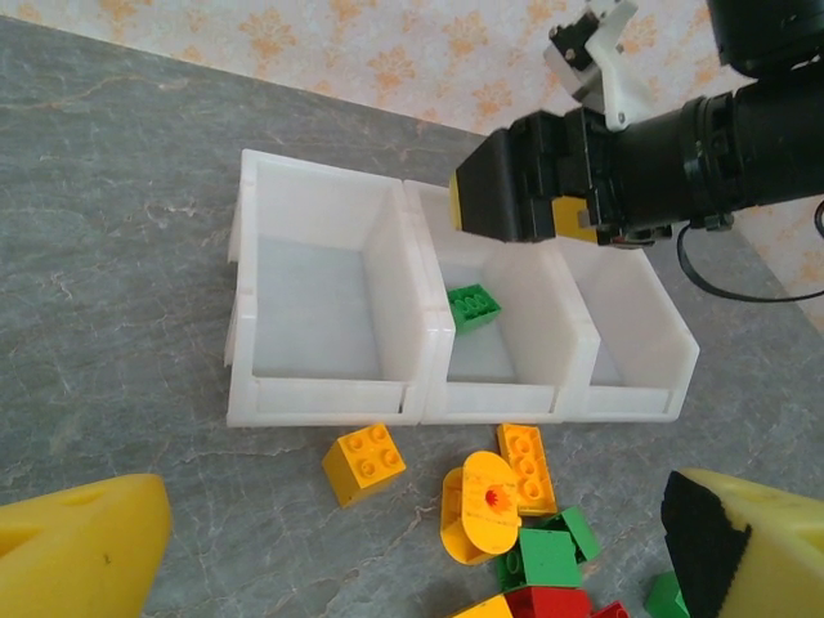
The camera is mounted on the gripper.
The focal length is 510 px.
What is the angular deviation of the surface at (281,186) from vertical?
1°.
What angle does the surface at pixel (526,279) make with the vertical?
1°.
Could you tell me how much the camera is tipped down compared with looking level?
46°.
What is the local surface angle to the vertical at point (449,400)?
42°.
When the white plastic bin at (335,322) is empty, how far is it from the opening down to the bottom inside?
7.7 centimetres.
